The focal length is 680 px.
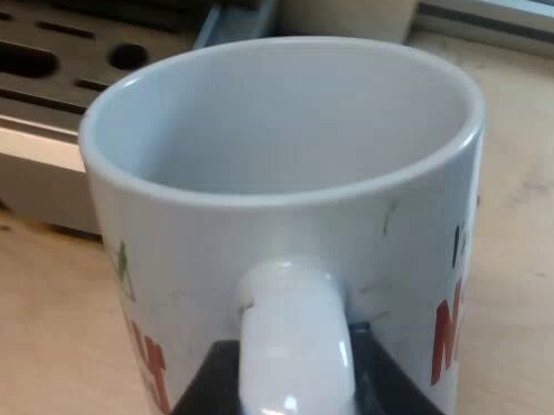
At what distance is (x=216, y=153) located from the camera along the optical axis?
0.18 m

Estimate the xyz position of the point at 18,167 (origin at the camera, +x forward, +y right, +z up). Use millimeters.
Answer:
(299, -112, 17)

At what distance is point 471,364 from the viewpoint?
31.7 cm

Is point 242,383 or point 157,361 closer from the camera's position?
point 242,383

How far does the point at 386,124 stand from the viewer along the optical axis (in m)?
0.18

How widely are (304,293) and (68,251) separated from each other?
242 millimetres

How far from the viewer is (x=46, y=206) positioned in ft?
1.02

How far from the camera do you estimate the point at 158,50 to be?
13.22 inches

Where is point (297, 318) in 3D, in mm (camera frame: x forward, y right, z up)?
(105, 3, -17)

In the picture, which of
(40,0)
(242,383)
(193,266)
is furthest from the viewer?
(40,0)

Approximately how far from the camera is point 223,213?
117 millimetres

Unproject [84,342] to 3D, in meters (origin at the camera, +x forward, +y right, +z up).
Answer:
(0.303, -0.085, -0.060)

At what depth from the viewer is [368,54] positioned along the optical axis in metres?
0.17

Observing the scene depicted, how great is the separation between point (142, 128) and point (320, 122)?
0.05m

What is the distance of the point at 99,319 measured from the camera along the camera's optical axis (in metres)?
0.31

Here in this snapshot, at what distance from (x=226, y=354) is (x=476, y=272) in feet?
0.88

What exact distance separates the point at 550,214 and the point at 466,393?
0.12 metres

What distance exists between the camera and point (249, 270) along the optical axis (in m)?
0.12

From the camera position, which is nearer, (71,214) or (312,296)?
(312,296)

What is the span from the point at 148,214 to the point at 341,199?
0.114ft

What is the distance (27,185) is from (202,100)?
0.531 ft

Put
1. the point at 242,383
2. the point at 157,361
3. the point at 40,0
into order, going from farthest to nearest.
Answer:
the point at 40,0 > the point at 157,361 > the point at 242,383

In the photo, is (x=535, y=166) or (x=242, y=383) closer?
(x=242, y=383)
